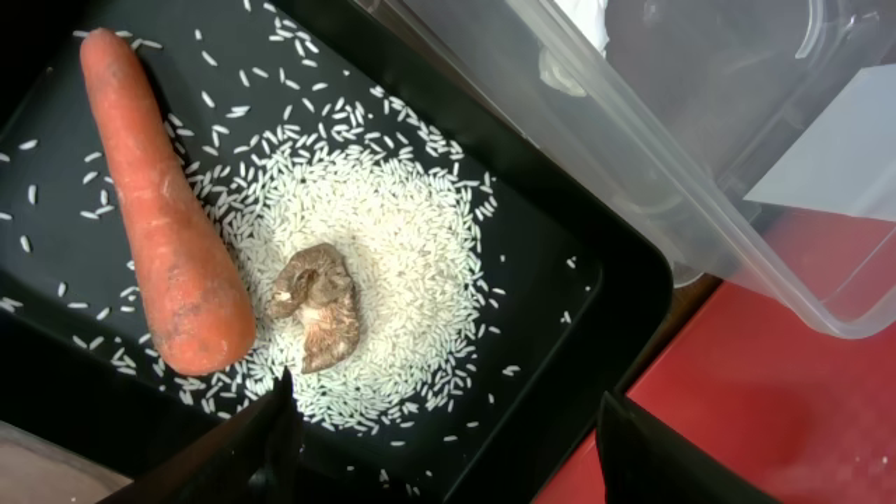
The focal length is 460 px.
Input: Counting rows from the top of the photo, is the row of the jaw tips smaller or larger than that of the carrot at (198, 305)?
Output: larger
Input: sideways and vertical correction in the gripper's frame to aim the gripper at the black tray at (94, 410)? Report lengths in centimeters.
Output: 13.5 centimeters left; 5.8 centimeters down
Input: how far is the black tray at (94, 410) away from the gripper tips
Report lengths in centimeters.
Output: 15.8 centimeters
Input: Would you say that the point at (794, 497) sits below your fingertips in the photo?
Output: yes
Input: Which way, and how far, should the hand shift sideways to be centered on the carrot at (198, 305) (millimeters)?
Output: 88 millimeters left
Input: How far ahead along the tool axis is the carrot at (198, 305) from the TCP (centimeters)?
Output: 6.4 centimeters
